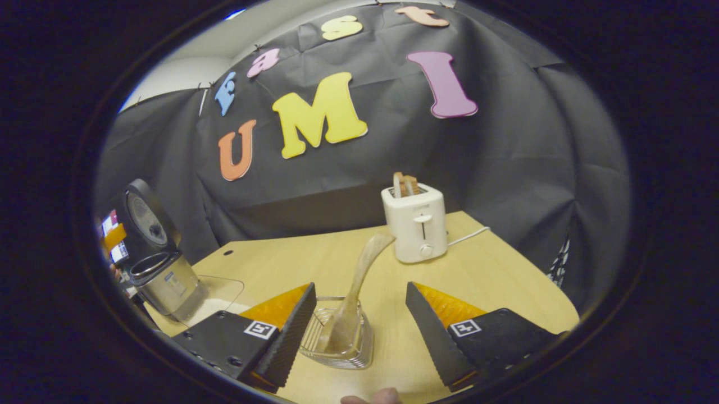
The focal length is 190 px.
**quick q: the table @ column 292, row 264 farther from cam than the spot at pixel column 219, row 234? True or false?**
false

**how far past the spot at pixel column 329, row 90 is the spot at pixel column 235, row 242, depth-wise
[millimeters]**
396

**The spot at pixel column 342, row 87 is how far from the camera? [millimeters]**
495

**Compared with the spot at pixel column 470, row 272, is the spot at pixel column 286, row 246 closer to the camera? True or false?**
false

**The spot at pixel column 400, row 222 is how far from the camera? [millimeters]**
378

**What distance separates the table @ column 292, row 264 from the spot at pixel column 470, row 272? [millimeters]**
487

**Please give distance of the spot at pixel column 400, row 222 from the spot at pixel column 342, row 87. [millimeters]**
562

